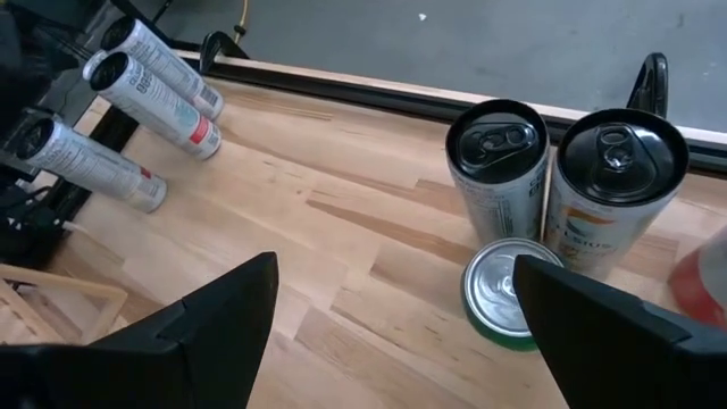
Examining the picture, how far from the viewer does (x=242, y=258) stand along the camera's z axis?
1.418 feet

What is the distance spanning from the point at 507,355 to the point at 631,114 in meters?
0.20

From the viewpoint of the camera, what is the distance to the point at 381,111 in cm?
44.4

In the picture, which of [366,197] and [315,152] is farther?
[315,152]

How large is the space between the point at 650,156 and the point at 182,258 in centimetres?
48.5

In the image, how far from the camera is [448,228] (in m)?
0.35

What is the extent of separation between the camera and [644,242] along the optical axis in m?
0.29

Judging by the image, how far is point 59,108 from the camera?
8.573 ft

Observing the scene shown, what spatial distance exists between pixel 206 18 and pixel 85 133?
212.9 cm

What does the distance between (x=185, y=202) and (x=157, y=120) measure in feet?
0.39

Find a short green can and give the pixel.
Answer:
[511,292]

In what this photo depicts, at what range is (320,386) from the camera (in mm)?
339

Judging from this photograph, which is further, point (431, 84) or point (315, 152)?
point (431, 84)

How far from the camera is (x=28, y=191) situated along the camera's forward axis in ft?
2.09

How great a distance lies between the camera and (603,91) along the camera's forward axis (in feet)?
4.14

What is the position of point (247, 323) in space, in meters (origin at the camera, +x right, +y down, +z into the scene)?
(-0.028, 0.027, 0.082)

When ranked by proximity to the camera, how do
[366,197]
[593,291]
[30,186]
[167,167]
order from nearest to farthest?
[593,291]
[366,197]
[167,167]
[30,186]

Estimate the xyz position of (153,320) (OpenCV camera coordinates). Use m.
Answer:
(-0.039, 0.021, 0.065)
